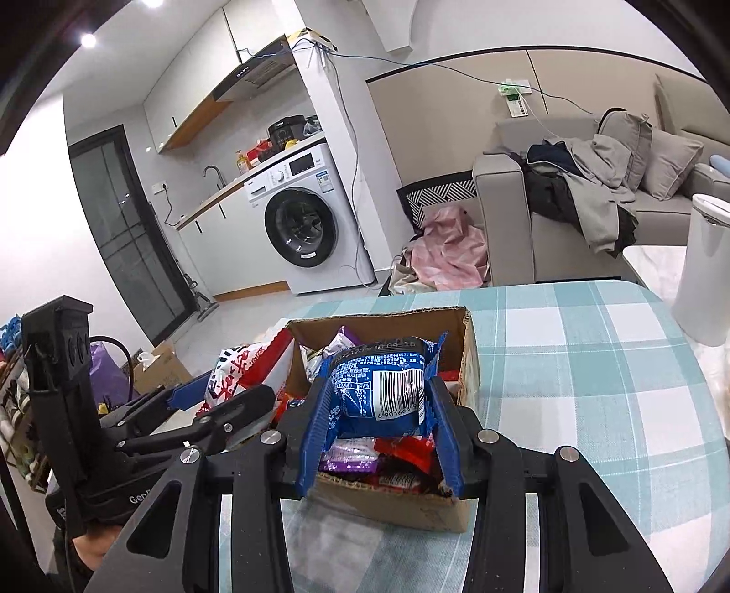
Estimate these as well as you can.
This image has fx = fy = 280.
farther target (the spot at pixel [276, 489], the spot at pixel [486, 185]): spot at pixel [486, 185]
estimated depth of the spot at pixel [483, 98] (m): 1.30
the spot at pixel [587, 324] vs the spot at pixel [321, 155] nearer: spot at pixel [587, 324]
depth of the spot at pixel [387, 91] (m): 1.45
